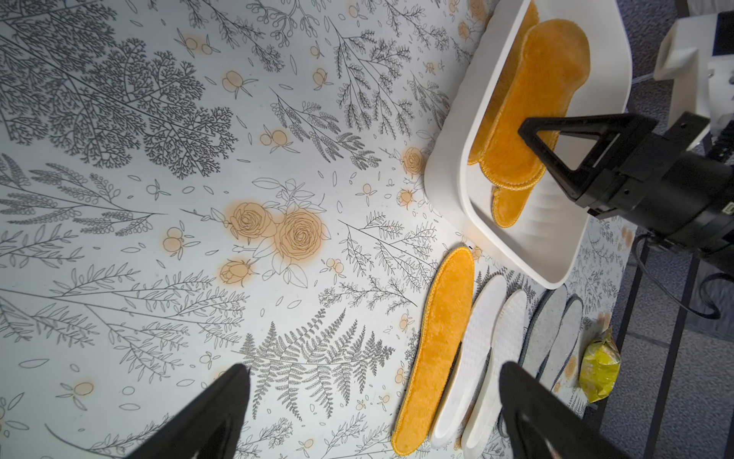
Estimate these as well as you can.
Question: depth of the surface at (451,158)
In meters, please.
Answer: 0.230 m

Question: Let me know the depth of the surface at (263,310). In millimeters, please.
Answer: 216 mm

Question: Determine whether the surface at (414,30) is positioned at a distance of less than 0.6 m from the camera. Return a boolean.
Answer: True

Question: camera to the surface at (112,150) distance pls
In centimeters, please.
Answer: 16.2 cm

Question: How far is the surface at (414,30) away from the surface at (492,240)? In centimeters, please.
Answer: 21.5 cm

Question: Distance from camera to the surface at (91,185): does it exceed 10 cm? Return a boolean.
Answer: True

